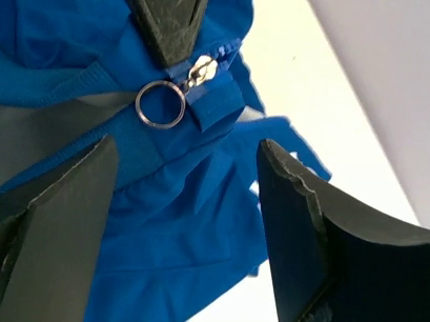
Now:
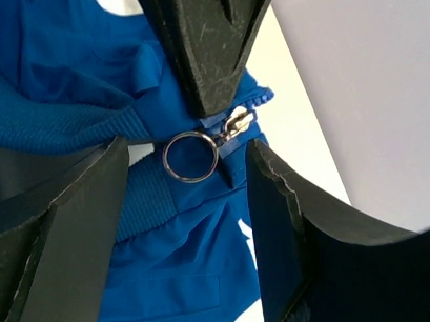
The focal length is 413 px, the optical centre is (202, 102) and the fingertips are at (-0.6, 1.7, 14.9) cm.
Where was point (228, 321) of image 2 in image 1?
[241, 273]
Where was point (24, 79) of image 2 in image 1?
[20, 51]
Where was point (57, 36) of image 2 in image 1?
[59, 17]
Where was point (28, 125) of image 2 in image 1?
[16, 85]
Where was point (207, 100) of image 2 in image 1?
[167, 51]
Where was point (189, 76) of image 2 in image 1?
[149, 30]
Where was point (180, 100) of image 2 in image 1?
[144, 53]
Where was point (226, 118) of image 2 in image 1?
[191, 67]
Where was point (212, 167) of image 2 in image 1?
[181, 112]
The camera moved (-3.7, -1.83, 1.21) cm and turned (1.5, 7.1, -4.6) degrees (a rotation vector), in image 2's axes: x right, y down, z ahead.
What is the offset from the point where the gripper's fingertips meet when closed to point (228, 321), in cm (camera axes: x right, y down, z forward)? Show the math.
In image 1: (241, 273)
Lens distortion: small
Corrected for the turn = (241, 273) rotated by (-1.5, -7.1, 4.6) degrees = (176, 286)
Shift in x = 176 - 228 = -52 px
Pixels from centre = 176 - 202 = -26 px
Depth = (focal length × move right - pixels from centre × move ahead) / shift = (413 × (-3.7) - (-26) × 1.21) / (-52) = (-1528.1 - (-31.46)) / (-52) = -1496.64 / (-52) = 28.8 cm
Right of the camera ≈ 1.9 cm
Down from the camera ≈ 15.4 cm
From the fingertips = (right, down, depth) - fingertips = (1.9, 15.4, 28.8) - (-0.6, 1.7, 14.9) = (2.5, 13.7, 13.9) cm
Would the fingertips close on that exact spot? no
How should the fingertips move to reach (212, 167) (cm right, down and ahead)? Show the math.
In image 1: (181, 112)
Lens distortion: small
Corrected for the turn = (181, 112) rotated by (-1.5, -7.1, 4.6) degrees = (128, 119)
Shift in x = 128 - 212 = -84 px
Pixels from centre = 128 - 202 = -74 px
Depth = (focal length × move right - pixels from centre × move ahead) / shift = (413 × (-3.7) - (-74) × 1.21) / (-84) = (-1528.1 - (-89.54)) / (-84) = -1438.56 / (-84) = 17.1 cm
Right of the camera = (x - centre x) × depth / focal length = (212 - 202) × 17.1 / 413 = 0.4 cm
Down from the camera = (y - centre y) × depth / focal length = (167 - 102) × 17.1 / 413 = 2.7 cm
From the fingertips = (right, down, depth) - fingertips = (0.4, 2.7, 17.1) - (-0.6, 1.7, 14.9) = (1.0, 1.0, 2.2) cm
Would the fingertips close on that exact spot? no
